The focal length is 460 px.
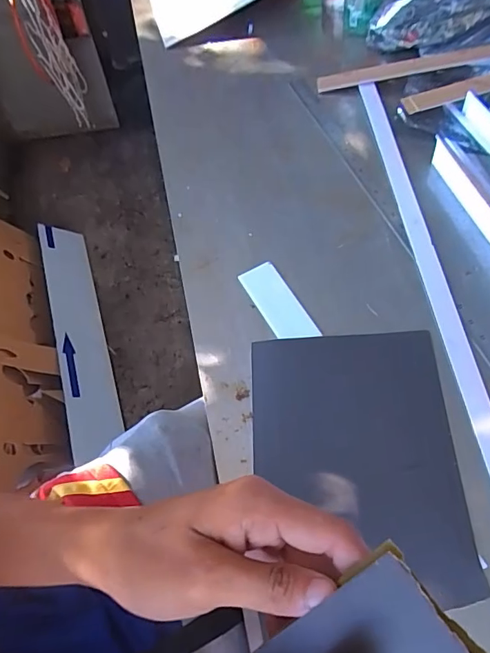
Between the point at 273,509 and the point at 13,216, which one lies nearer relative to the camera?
the point at 273,509

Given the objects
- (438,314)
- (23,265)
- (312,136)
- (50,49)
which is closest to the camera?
(438,314)

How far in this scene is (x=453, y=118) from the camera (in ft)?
2.475

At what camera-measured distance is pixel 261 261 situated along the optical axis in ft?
2.185

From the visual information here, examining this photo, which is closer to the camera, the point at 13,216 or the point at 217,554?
the point at 217,554

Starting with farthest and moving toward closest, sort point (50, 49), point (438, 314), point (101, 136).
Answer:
point (101, 136)
point (50, 49)
point (438, 314)

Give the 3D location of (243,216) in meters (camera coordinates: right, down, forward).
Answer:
(0.002, -0.165, 0.719)

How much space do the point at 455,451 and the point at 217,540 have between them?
15.56 inches

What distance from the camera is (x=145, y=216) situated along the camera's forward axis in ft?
6.158

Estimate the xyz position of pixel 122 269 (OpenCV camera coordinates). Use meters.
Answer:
(-0.443, -0.200, 1.777)

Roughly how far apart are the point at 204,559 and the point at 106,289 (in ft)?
5.478

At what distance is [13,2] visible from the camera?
1814mm

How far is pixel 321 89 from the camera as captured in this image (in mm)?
848

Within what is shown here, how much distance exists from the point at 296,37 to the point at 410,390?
806 millimetres

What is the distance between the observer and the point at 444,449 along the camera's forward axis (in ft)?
1.629

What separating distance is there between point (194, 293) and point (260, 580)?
489 mm

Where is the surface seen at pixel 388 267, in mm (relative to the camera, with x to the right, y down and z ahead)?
(199, -79, 620)

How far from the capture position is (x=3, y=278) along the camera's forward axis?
1.529m

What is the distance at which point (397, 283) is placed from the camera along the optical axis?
0.607m

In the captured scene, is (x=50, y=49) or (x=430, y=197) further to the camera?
(x=50, y=49)

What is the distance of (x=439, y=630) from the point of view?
0.491 feet

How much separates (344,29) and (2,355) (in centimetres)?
114.8

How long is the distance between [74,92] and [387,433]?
1.991 meters
